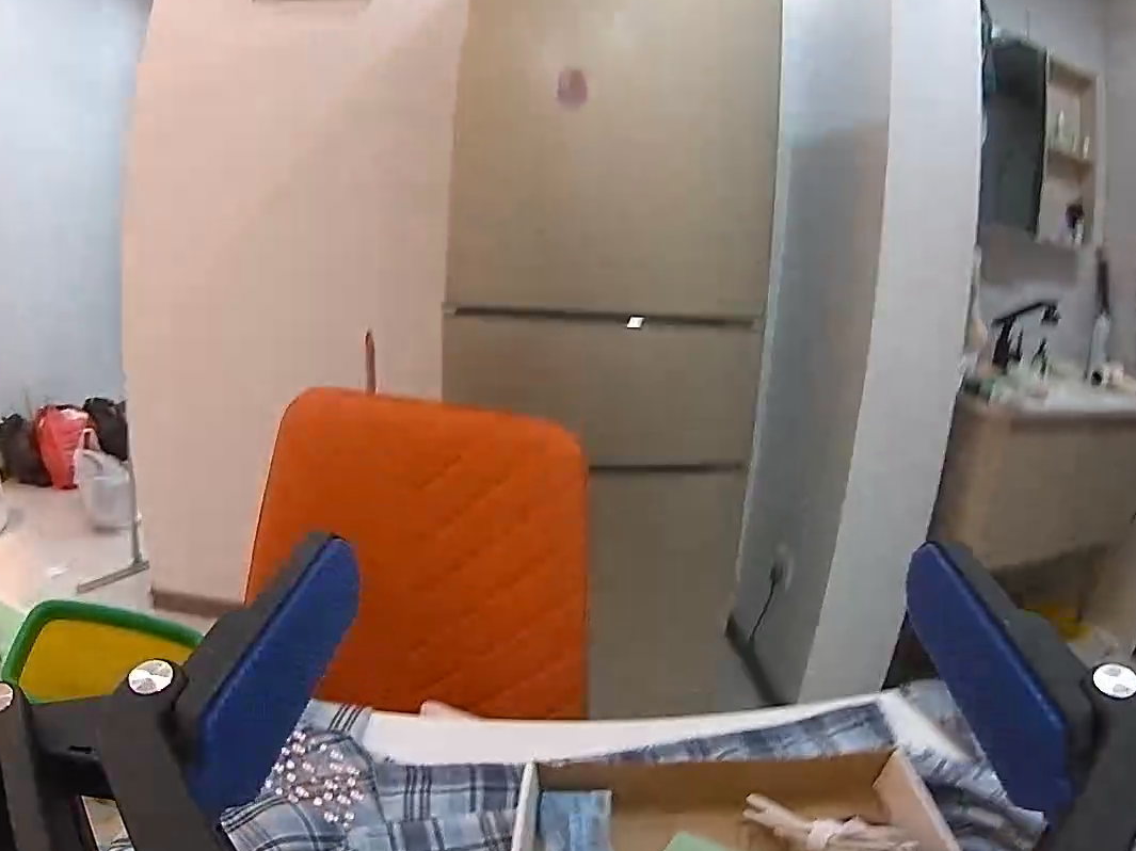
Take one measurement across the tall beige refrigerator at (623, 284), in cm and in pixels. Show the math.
Physical size ≈ 50.4 cm
Opposite edges: (447, 272), (766, 294)
Size in pixels = sqrt((766 - 447)^2 + (294 - 272)^2) = 320 px
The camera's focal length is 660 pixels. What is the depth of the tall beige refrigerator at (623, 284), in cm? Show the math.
Distance from the camera = focal length * physical size / size in pixels = 660 * 50.4 / 320 = 104.0 cm
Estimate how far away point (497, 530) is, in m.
0.60
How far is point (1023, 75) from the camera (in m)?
1.54
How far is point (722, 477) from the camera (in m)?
1.09
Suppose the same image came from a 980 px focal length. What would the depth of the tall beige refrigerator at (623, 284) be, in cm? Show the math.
Distance from the camera = focal length * physical size / size in pixels = 980 * 50.4 / 320 = 154.3 cm
